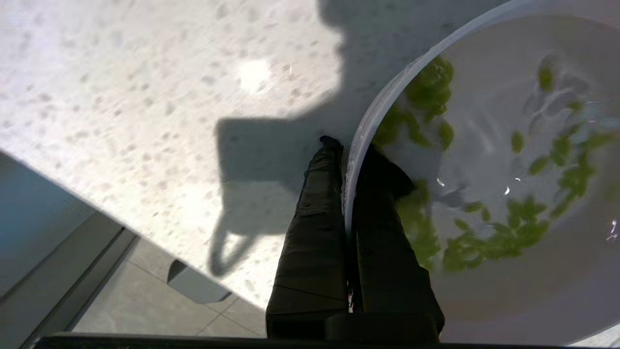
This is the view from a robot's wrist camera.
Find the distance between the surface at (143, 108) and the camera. 119 mm
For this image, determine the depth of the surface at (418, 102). 130 mm
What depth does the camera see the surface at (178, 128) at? 124 mm
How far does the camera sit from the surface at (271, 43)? 112 mm
